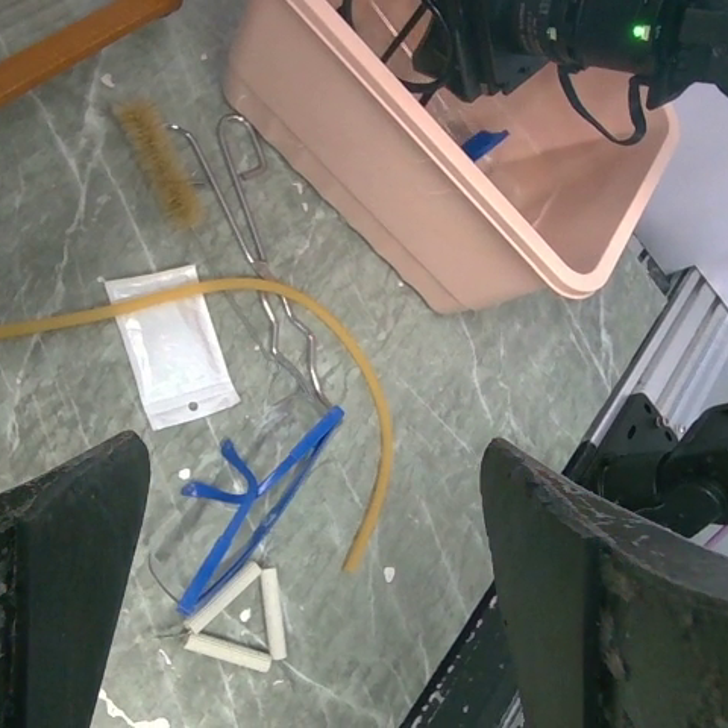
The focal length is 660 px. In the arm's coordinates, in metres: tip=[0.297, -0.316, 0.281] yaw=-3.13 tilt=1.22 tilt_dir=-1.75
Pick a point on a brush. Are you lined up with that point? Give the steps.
Brush: pixel (153, 160)
Spot straight below the gripper: (115, 513)
Error right in the picture: about -0.003 m
Error up in the picture: about 0.221 m
Picture right, in the arm's axes = (cos(yaw), sin(yaw)) = (cos(-3.13), sin(-3.13)) = (-1.000, -0.012)
Picture up, in the arm's axes = (-sin(yaw), cos(yaw)) = (0.012, -1.000)
Move = error right * picture right + error up * picture up = -0.003 * (-1.000, -0.012) + 0.221 * (0.012, -1.000) = (0.006, -0.221) m
Target = tip + move = (0.297, -0.316) + (0.006, -0.221) = (0.303, -0.537) m
Length of the move = sqrt(0.006^2 + (-0.221)^2) = 0.221 m
Lined up (within 0.02 m)? 0.221 >= 0.02, so no
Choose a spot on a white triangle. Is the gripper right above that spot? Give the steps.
White triangle: pixel (244, 622)
Spot straight below the gripper: (115, 513)
Error right in the picture: about 0.084 m
Error up in the picture: about -0.062 m
Picture right, in the arm's axes = (cos(yaw), sin(yaw)) = (cos(-3.13), sin(-3.13)) = (-1.000, -0.012)
Picture up, in the arm's axes = (-sin(yaw), cos(yaw)) = (0.012, -1.000)
Move = error right * picture right + error up * picture up = 0.084 * (-1.000, -0.012) + (-0.062) * (0.012, -1.000) = (-0.085, 0.061) m
Target = tip + move = (0.297, -0.316) + (-0.085, 0.061) = (0.212, -0.255) m
Length of the move = sqrt((-0.085)^2 + 0.061^2) = 0.105 m
Lined up (within 0.02 m)? 0.105 >= 0.02, so no
